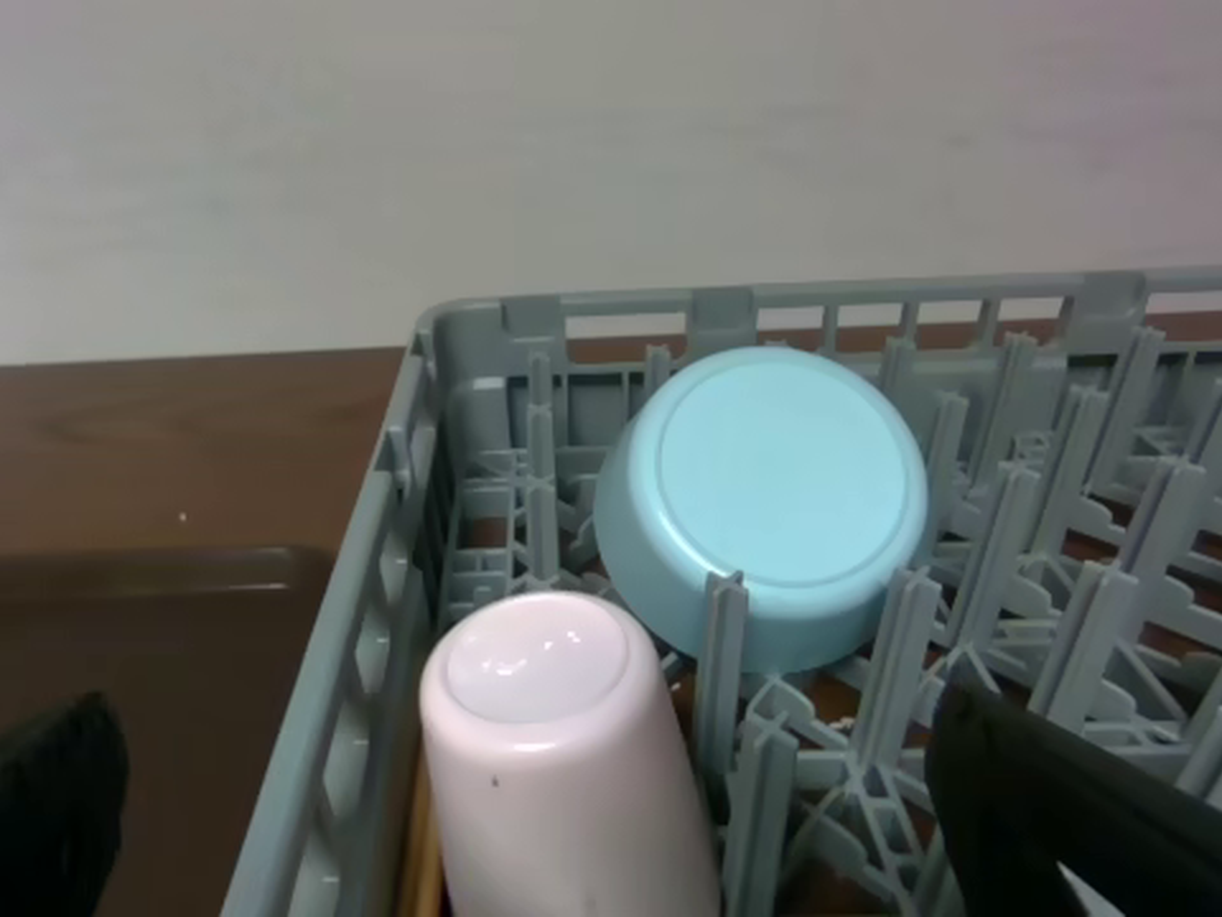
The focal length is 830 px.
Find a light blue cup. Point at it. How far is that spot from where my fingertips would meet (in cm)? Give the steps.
Where the fingertips would meet: pixel (504, 758), depth ≈ 9.5 cm
Light blue cup: pixel (759, 475), depth ≈ 26.7 cm
Ahead = object depth - fingertip depth = 26.7 - 9.5 = 17.2 cm
Right of the fingertips ≈ 8.2 cm
Down from the fingertips ≈ -2.8 cm
Total distance = √(ahead² + right² + down²) = √(17.2² + 8.2² + (-2.8)²) = 19.3 cm
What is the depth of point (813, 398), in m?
0.277
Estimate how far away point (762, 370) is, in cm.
28.4
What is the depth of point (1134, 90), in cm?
51.1
